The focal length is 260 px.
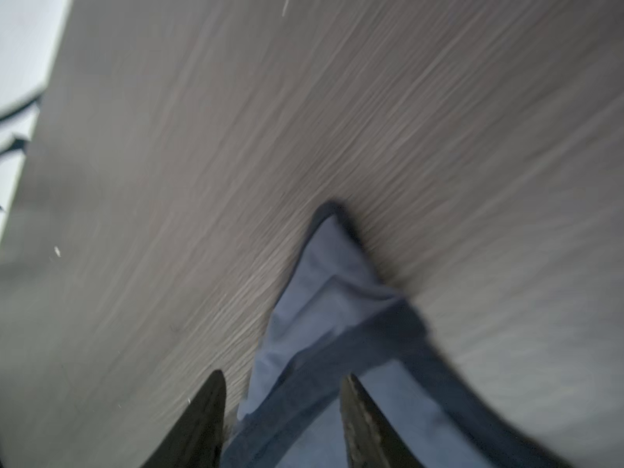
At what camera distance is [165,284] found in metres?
0.201

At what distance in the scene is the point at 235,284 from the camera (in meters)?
0.174

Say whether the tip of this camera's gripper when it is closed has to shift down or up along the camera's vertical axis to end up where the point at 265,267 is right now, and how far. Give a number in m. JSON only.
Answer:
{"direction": "up", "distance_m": 0.031}

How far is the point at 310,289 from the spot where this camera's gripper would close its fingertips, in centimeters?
6.3

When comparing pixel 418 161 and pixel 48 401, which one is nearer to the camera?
pixel 418 161

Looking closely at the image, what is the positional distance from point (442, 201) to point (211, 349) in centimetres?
17.6

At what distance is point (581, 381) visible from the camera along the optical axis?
4.54 inches

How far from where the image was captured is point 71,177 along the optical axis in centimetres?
24.2

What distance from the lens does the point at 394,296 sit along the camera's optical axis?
13.7cm

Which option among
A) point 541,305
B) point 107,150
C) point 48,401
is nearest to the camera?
point 541,305

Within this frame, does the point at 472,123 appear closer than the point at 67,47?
Yes

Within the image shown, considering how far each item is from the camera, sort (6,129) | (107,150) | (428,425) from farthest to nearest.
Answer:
(6,129)
(107,150)
(428,425)

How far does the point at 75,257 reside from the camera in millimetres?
251

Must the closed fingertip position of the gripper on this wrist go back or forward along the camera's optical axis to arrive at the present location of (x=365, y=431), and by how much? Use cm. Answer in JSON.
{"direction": "back", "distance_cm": 2.6}

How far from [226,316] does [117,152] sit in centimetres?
16.5

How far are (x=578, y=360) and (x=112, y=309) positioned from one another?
1.048 feet

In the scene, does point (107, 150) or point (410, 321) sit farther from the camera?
point (107, 150)

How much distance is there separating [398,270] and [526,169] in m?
0.063

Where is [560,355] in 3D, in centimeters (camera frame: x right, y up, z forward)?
(9.9, -4.6, 11.7)

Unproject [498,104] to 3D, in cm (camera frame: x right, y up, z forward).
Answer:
(7.5, 4.9, 11.6)

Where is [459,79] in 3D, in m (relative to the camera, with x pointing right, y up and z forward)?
(0.062, 0.062, 0.120)

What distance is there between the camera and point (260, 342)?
0.171m

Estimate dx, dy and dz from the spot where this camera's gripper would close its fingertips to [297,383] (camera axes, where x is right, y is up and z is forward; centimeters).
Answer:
(0.1, -3.6, 6.8)

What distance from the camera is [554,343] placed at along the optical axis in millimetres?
117

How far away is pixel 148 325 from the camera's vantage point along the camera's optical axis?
8.43 inches

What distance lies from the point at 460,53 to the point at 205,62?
0.147m

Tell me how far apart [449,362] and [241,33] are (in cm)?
20.4
